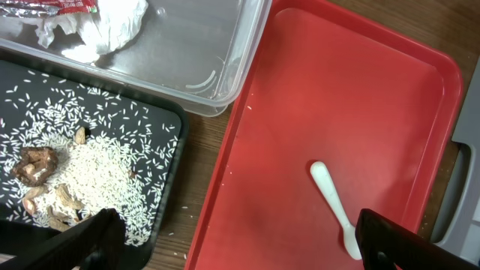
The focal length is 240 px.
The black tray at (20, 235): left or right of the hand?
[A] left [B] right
[A] left
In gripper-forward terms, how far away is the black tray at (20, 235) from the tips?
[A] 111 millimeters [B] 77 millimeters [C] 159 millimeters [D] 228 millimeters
[A] 111 millimeters
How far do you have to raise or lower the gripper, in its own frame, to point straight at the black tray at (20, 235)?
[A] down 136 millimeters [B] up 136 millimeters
[A] down 136 millimeters
